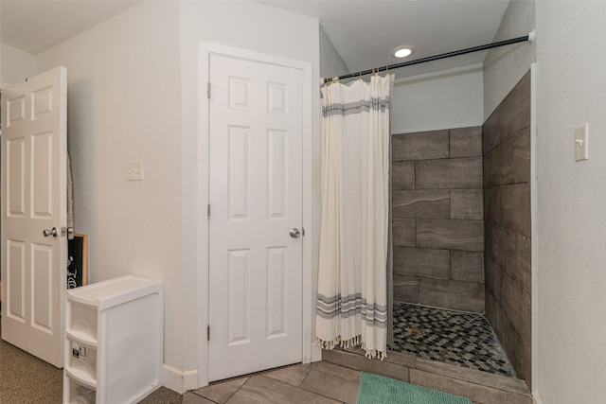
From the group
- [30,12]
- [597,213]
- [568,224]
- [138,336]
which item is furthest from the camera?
[30,12]

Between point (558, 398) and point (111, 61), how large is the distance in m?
3.25

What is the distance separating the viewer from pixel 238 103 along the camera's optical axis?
1.75 metres

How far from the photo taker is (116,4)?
1.82 metres

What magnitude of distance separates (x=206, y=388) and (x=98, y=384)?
0.57 metres

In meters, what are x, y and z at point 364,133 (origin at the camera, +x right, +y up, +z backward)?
(0.41, 0.46, -1.81)

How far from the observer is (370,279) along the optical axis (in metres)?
1.76

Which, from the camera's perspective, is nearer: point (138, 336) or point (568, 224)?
point (568, 224)

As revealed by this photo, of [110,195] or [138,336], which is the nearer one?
[138,336]

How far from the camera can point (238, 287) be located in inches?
69.0

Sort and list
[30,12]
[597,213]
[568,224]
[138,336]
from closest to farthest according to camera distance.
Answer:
[597,213] < [568,224] < [138,336] < [30,12]

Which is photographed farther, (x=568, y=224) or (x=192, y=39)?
(x=192, y=39)

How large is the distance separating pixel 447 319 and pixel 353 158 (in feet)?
6.10

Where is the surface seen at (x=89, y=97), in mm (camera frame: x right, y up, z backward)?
(-1644, 802, -2055)

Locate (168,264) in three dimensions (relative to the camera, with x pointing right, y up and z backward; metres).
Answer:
(-0.86, -0.40, -1.70)

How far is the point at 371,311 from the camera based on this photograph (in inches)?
69.1

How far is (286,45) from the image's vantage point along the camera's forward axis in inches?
73.2

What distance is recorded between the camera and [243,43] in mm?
1763

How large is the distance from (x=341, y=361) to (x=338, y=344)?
11 cm

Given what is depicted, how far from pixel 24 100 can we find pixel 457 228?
393 cm

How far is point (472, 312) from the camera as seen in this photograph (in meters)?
2.65

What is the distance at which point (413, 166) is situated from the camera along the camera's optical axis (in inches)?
114

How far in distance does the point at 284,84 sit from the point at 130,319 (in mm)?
1750
